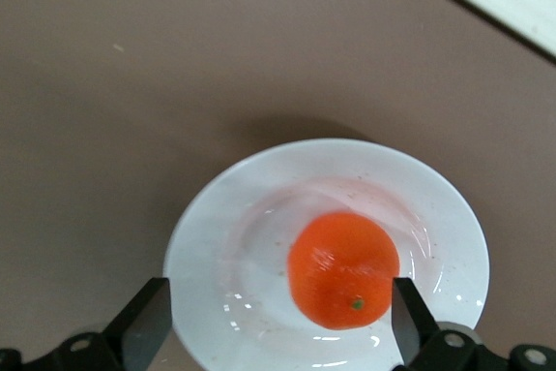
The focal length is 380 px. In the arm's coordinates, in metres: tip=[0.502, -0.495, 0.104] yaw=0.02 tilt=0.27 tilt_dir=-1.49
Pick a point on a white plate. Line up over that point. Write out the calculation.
White plate: pixel (239, 321)
Going straight down, the gripper lands at: (287, 182)
Error right in the image ≈ -0.042 m
Error up in the image ≈ -0.116 m
Image right, in the arm's axes = (cos(yaw), sin(yaw)) = (cos(0.02), sin(0.02)) = (1.000, 0.020)
Image up, in the arm's axes = (-sin(yaw), cos(yaw)) = (-0.020, 1.000)
Move = error right · image right + error up · image up = -0.042 · (1.000, 0.020) + (-0.116) · (-0.020, 1.000) = (-0.040, -0.117) m
Target = tip + move = (0.502, -0.495) + (-0.040, -0.117) = (0.462, -0.612) m
Distance to move = √((-0.040)² + (-0.117)²) = 0.124 m
Already lined up (within 0.02 m)? 0.124 ≥ 0.02, so no
